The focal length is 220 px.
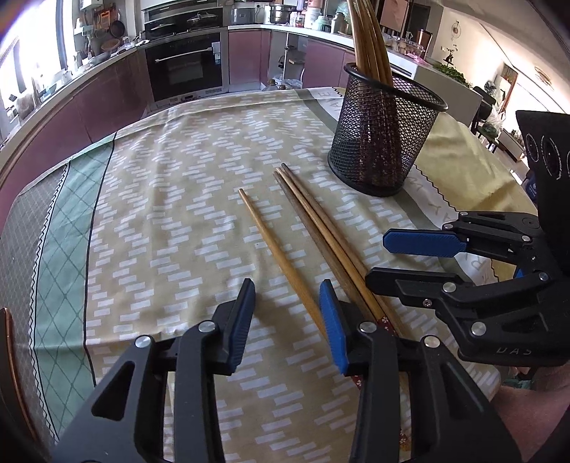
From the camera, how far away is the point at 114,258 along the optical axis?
0.418ft

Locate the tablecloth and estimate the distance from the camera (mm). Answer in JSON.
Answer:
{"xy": [171, 199], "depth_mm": 163}

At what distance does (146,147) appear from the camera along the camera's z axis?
20.4cm

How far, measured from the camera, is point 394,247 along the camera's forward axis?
14.2cm

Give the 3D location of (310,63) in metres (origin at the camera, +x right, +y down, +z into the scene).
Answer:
(0.145, -1.012, 1.045)

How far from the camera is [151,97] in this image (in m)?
1.625

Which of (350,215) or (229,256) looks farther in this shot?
(350,215)

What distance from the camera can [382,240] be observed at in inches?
6.12

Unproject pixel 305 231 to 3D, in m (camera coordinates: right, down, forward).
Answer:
(0.013, 0.000, 0.156)

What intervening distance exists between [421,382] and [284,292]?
0.094 meters

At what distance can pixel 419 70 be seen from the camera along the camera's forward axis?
46.0cm

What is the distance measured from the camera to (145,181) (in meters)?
0.173

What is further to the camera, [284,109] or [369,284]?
[284,109]

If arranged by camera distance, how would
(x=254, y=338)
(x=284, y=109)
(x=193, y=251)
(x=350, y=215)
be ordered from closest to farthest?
(x=254, y=338) < (x=193, y=251) < (x=350, y=215) < (x=284, y=109)

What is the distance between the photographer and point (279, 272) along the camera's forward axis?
13.7 centimetres

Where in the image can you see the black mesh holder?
(383,139)

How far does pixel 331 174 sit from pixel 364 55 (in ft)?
0.391

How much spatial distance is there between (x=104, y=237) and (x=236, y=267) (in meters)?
0.121

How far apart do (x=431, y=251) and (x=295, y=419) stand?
0.135 metres
